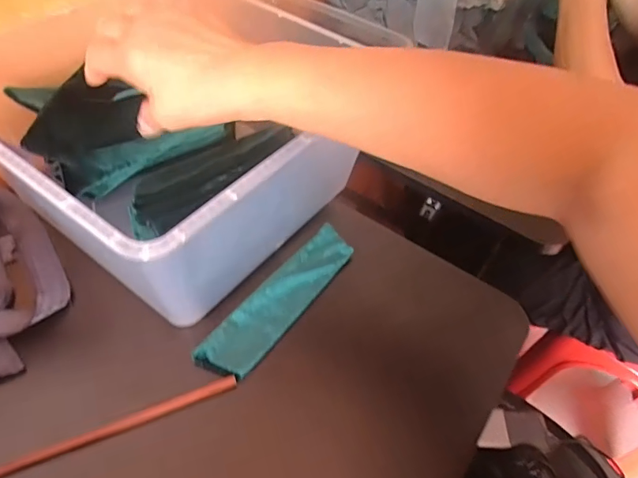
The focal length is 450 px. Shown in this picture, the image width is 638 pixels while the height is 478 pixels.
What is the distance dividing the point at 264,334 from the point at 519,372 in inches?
28.24

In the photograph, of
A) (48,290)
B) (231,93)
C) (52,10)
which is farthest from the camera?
(52,10)

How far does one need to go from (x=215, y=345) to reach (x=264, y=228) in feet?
0.396

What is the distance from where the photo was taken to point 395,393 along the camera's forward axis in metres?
0.412

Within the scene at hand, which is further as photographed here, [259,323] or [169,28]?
[259,323]

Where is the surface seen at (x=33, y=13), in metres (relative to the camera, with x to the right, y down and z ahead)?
(-0.259, -0.205, 0.411)

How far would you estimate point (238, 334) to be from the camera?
37.3cm

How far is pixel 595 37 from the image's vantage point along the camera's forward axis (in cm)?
52.2

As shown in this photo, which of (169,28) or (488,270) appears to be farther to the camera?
(488,270)

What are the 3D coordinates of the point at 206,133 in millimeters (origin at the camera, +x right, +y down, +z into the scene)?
(-127, -119, 511)

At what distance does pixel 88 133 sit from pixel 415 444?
0.423 m

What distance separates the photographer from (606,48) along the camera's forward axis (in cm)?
51.7

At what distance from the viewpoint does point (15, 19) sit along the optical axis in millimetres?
399

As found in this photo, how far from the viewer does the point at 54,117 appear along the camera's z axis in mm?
408

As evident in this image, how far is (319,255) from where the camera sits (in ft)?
1.425

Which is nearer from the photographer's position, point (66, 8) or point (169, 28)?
point (169, 28)

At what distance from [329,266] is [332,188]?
0.102 meters

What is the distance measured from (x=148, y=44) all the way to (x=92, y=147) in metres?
0.191

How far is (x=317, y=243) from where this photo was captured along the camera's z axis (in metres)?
0.441

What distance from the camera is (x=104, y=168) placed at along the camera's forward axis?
45.2 centimetres

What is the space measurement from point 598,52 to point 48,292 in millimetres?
622

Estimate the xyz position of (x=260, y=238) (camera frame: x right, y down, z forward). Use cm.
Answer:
(-5.5, 0.0, 42.8)

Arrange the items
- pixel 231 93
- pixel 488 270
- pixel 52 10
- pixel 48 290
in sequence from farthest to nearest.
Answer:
pixel 488 270
pixel 52 10
pixel 48 290
pixel 231 93
